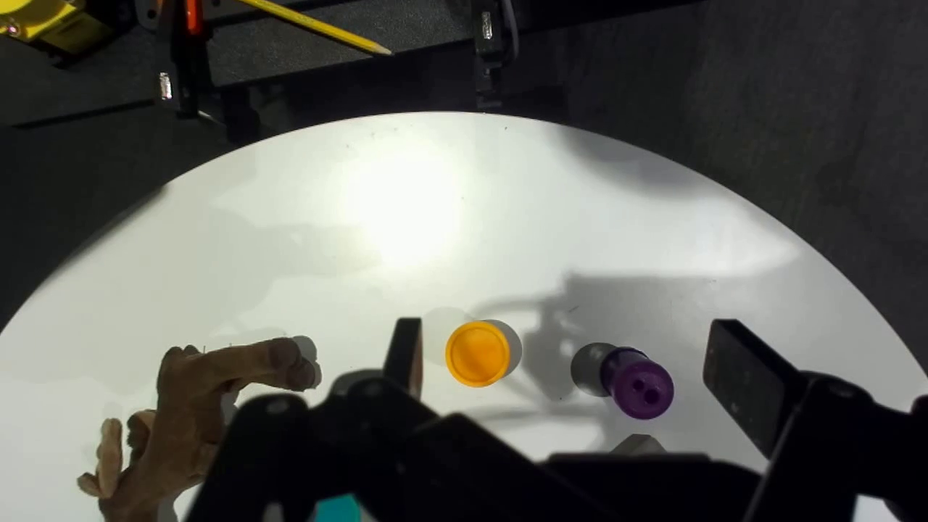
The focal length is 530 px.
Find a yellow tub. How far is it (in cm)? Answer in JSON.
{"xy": [478, 354], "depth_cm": 40.5}
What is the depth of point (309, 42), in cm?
38.9
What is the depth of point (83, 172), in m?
0.460
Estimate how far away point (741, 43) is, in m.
1.145
